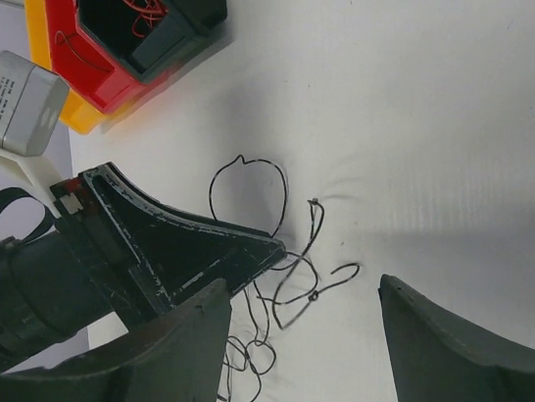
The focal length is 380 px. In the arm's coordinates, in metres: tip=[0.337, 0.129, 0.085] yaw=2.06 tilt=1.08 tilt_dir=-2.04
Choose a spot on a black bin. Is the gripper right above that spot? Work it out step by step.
Black bin: pixel (104, 20)
Spot straight below the gripper: (410, 266)
Gap right in the picture ≈ -0.259 m
Gap up in the picture ≈ 0.195 m
Picture right, in the arm's axes = (cos(yaw), sin(yaw)) = (cos(2.06), sin(2.06)) = (-0.470, 0.883)
Picture up, in the arm's axes = (-sin(yaw), cos(yaw)) = (-0.883, -0.470)
Move = gap right · picture right + gap up · picture up = -0.259 · (-0.470, 0.883) + 0.195 · (-0.883, -0.470) = (-0.050, -0.320) m
Goal = tip + move = (0.337, 0.129) + (-0.050, -0.320) = (0.287, -0.191) m
Distance to move = √((-0.050)² + (-0.320)²) = 0.324 m
Lined up (within 0.02 m)? 0.324 ≥ 0.02, so no
